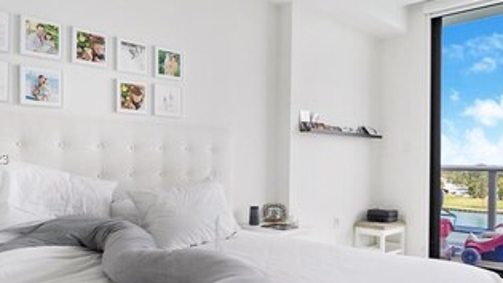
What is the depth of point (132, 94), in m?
2.773
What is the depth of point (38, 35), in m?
2.352
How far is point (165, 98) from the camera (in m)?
2.969
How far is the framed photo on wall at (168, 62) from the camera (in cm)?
296.3
